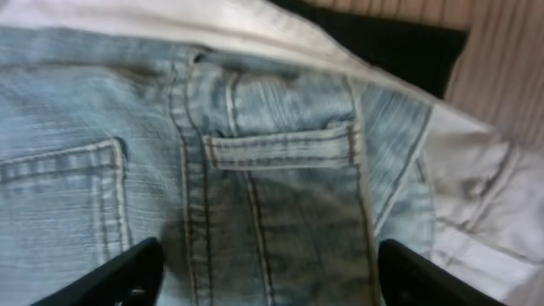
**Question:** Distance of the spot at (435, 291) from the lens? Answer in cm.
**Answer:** 6.2 centimetres

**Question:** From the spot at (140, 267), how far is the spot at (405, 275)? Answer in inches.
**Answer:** 2.9 inches

